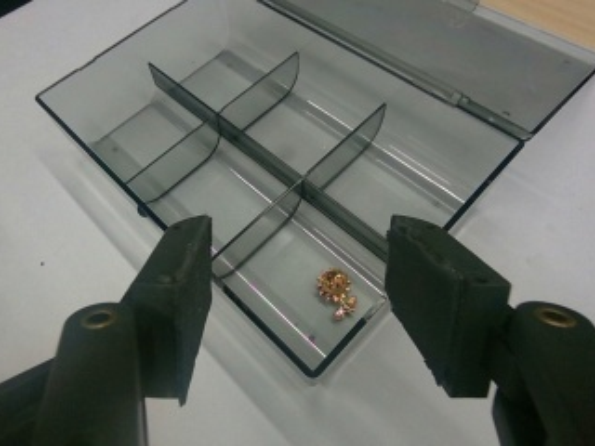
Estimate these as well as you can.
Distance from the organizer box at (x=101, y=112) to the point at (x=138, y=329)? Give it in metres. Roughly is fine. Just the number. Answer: 0.19
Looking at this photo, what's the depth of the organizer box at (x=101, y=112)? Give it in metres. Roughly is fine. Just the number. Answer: 0.22
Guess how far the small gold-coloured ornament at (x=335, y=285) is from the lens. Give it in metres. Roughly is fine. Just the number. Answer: 0.18
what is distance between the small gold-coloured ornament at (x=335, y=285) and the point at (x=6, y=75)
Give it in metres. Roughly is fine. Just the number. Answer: 0.26
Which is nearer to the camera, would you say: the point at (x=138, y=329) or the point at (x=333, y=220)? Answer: point at (x=138, y=329)
